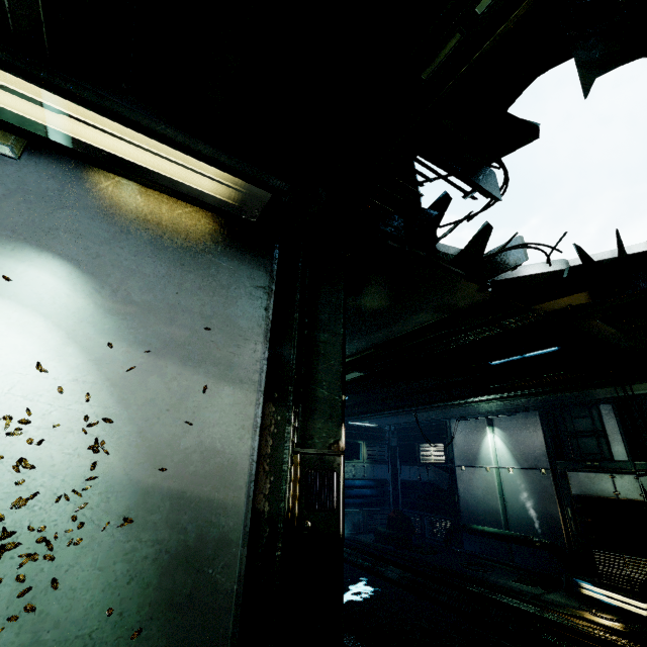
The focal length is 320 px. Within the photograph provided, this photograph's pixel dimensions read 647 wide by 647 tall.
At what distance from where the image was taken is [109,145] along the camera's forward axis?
1.40m

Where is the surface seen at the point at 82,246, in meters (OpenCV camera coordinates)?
(-1.01, -0.32, 1.35)

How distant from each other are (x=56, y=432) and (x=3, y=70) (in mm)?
1258

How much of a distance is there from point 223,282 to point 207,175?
1.66 feet

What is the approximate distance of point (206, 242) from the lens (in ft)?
5.45

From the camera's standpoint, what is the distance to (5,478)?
3.36 ft

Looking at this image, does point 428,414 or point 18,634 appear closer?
point 18,634

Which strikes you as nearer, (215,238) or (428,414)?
(215,238)

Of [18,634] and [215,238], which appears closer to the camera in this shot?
[18,634]

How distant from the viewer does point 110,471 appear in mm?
1165

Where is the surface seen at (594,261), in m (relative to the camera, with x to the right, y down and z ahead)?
(2.57, -0.59, 3.06)

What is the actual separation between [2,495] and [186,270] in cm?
102

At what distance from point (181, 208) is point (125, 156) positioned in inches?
12.0

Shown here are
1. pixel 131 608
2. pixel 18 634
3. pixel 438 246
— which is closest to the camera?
pixel 18 634

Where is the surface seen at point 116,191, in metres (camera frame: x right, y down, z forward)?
(-0.96, -0.61, 1.50)

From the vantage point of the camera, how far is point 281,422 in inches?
61.6

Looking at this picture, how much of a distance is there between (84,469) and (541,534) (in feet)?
40.7

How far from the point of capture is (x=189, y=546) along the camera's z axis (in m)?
1.22

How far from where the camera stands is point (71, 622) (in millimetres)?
1000

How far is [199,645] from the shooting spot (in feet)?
3.75

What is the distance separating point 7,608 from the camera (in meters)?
0.94

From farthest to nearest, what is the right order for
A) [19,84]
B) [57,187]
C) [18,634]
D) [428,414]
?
[428,414] → [57,187] → [19,84] → [18,634]

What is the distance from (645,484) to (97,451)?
1155 cm
